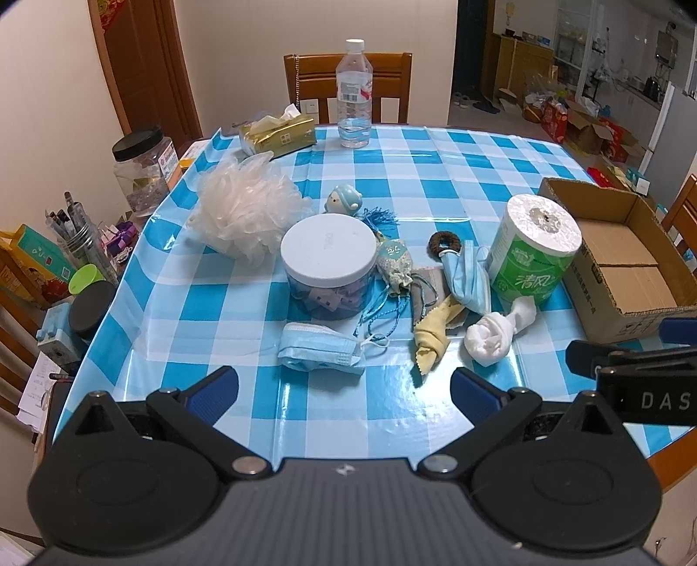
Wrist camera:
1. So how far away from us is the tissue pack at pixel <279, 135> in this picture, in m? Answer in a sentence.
The tissue pack at pixel <279, 135> lies at roughly 0.560 m from the camera.
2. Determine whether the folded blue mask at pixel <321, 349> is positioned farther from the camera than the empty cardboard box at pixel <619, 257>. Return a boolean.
false
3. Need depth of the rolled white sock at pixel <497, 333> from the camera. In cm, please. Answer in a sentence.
Along the camera's viewing axis, the rolled white sock at pixel <497, 333> is 29.6 cm out.
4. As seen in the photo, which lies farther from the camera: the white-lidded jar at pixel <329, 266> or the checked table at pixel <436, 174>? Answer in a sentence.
Between the white-lidded jar at pixel <329, 266> and the checked table at pixel <436, 174>, the greater distance from the camera belongs to the checked table.
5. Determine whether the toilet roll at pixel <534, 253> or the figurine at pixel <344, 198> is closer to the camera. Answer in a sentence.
Out of the toilet roll at pixel <534, 253> and the figurine at pixel <344, 198>, closest to the camera is the toilet roll.
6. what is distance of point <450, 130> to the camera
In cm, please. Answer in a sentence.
Relative to the camera, point <450, 130> sits at a depth of 67.1 cm.
